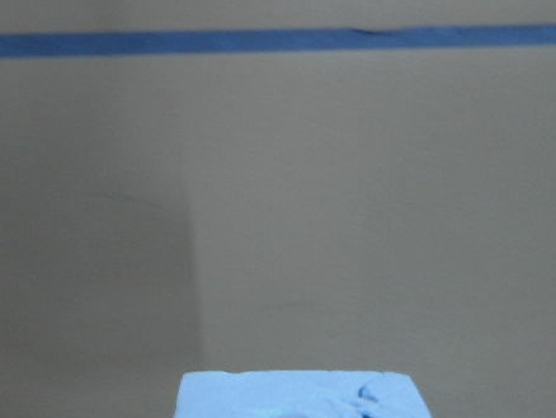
Looking through the camera, the point at (423, 205) is about 26.7 cm away.
As for the point at (488, 97) and the point at (71, 78), the farther away is the point at (488, 97).
From where the picture was taken, the point at (147, 196) is about 24.2 cm away.
Along the camera's viewing axis, the point at (172, 84) is 24.3 cm out.
The camera is separated from the point at (389, 216) by 26.4 cm.
In camera coordinates, the point at (142, 214) has a depth of 24.2 cm.
